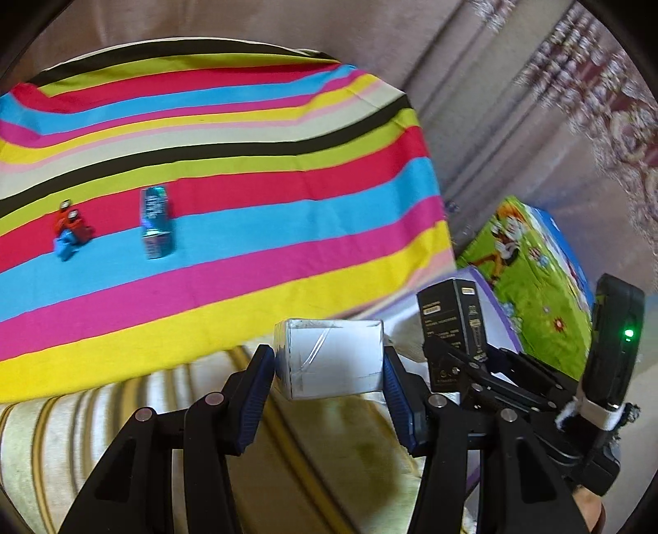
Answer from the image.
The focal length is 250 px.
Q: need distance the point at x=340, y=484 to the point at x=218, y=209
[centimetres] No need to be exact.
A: 27
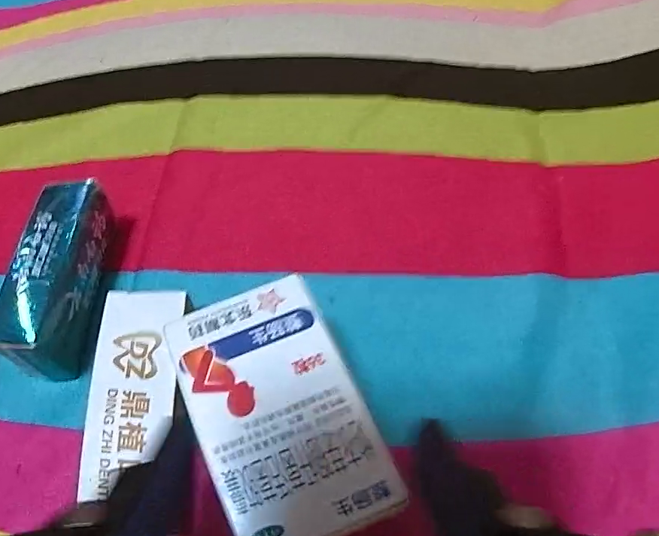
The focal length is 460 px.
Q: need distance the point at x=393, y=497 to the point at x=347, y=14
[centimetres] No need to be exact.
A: 30
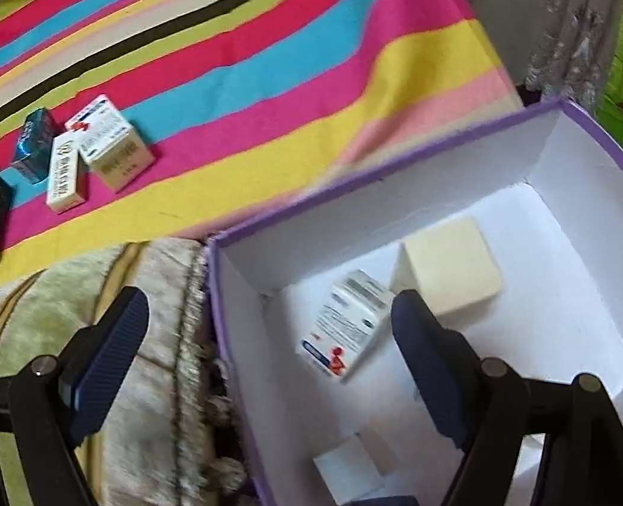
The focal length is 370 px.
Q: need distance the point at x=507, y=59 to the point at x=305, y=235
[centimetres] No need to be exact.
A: 92
